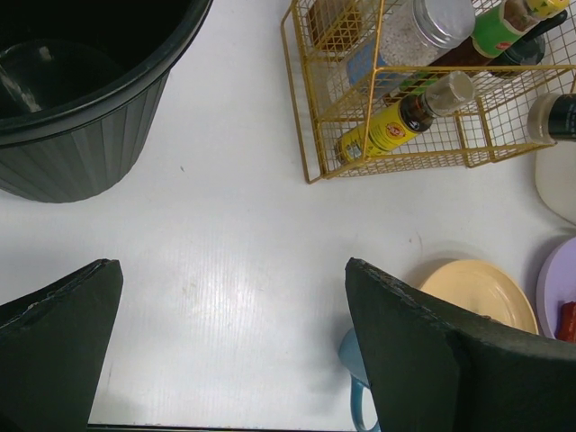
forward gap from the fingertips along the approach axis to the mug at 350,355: 7.6 cm.
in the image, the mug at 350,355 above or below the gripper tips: Below.
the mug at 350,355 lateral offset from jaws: 12.5 cm to the right.
